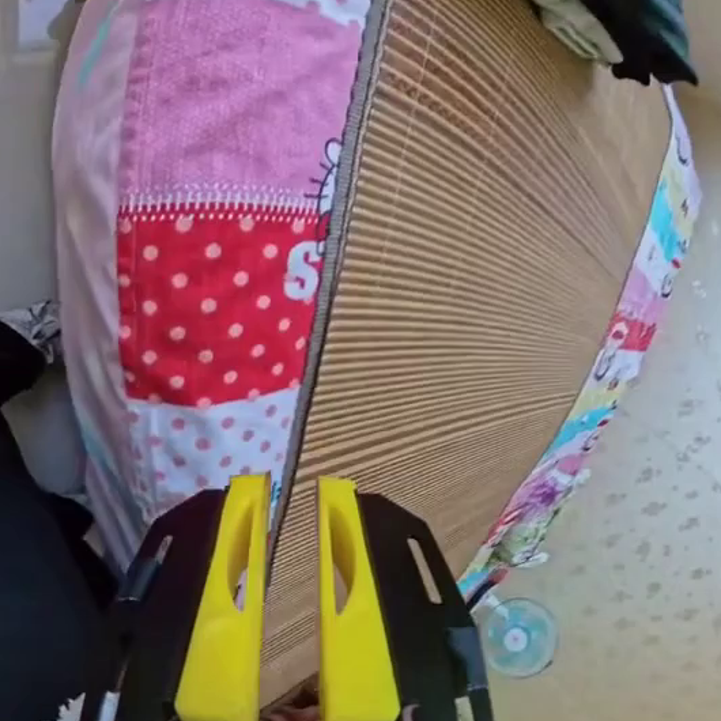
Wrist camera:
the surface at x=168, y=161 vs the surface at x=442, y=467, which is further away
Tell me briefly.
the surface at x=442, y=467
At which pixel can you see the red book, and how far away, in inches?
This photo doesn't show any red book.
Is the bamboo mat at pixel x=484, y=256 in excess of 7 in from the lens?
yes
